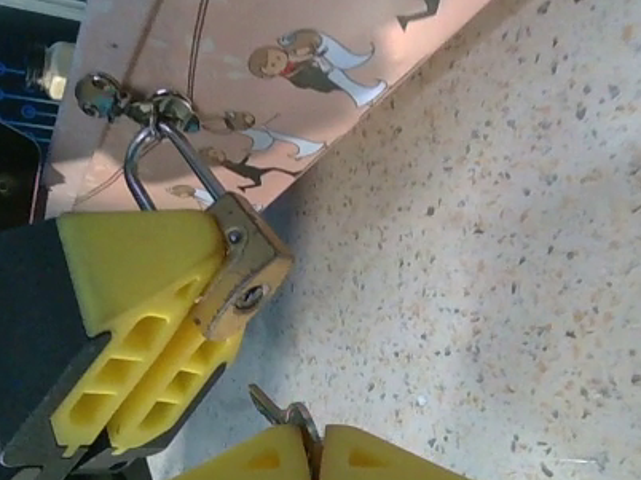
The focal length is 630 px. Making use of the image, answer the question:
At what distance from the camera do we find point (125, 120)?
0.192 m

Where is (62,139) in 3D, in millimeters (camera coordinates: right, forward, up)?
(-84, 202, 33)

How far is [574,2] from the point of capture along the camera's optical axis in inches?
6.43

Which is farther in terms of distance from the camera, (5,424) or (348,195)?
(348,195)

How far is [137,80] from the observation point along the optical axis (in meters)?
0.179

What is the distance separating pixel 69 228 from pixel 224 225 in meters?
0.037

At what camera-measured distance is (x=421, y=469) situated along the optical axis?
77mm

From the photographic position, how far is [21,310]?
146 millimetres

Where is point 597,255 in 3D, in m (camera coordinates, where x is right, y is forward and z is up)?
(0.067, 0.153, -0.004)

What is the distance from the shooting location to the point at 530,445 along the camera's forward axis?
0.547 ft

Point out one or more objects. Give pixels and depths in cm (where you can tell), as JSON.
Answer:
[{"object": "padlock", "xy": [247, 262], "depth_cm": 15.2}, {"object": "key", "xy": [276, 413]}]

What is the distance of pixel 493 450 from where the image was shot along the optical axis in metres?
0.178

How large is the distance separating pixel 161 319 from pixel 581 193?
11.0cm

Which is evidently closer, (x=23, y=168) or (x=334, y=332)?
(x=23, y=168)

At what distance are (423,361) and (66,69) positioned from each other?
480 mm

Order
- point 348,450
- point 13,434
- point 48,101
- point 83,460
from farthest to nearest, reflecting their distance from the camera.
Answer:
point 48,101 → point 83,460 → point 13,434 → point 348,450

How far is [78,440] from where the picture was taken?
6.00 inches

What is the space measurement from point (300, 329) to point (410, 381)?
84 millimetres
